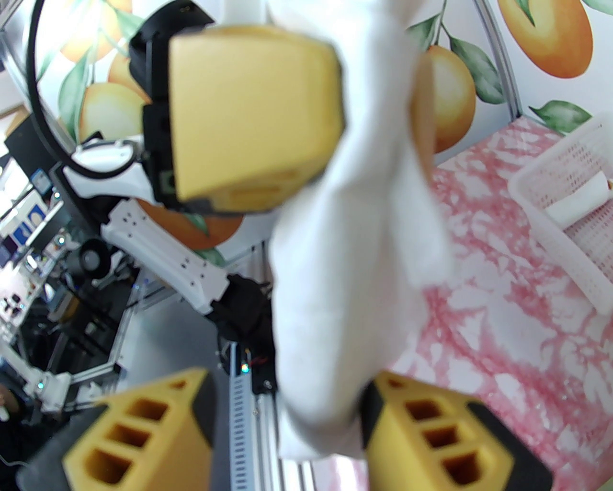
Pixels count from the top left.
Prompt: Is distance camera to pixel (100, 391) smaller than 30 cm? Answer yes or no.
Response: no

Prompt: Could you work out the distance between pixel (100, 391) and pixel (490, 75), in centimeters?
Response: 129.2

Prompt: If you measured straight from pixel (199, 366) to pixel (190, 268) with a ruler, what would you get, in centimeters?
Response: 26.4

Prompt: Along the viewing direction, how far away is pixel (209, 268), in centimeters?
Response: 44.1

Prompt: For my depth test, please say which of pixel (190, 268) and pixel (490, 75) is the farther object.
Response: pixel (490, 75)

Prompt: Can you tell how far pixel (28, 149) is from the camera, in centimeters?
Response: 63.2

